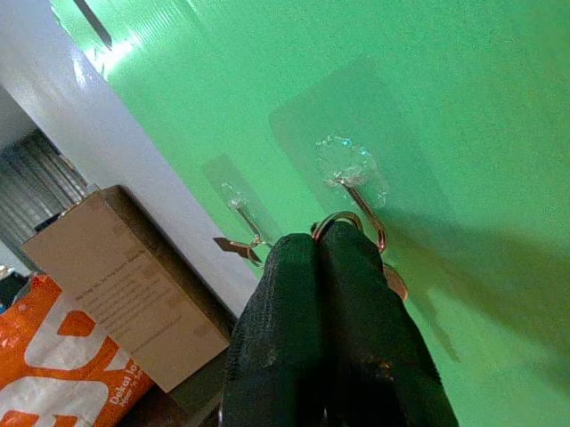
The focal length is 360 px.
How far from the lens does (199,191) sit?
22.9cm

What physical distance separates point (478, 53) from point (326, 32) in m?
0.031

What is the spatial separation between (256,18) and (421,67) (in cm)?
4.3

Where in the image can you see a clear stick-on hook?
[345,165]

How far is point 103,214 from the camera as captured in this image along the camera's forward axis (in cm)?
66.0

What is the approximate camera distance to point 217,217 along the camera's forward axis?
0.778 ft

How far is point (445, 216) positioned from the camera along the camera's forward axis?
0.278 feet

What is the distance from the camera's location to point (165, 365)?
0.716 m

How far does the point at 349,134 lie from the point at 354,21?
2.7 centimetres

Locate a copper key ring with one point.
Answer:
(339,215)

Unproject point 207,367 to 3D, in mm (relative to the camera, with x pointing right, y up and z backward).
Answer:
(-153, -316, -722)

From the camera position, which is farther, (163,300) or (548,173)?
(163,300)

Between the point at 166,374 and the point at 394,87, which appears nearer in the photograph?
the point at 394,87

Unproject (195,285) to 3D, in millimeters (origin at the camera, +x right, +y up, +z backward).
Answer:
(-185, -155, -751)

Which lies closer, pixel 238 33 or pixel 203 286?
pixel 238 33

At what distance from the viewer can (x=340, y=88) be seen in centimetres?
8.4

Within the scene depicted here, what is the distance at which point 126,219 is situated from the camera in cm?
67.6

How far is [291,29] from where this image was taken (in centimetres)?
8.3

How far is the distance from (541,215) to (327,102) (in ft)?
0.171
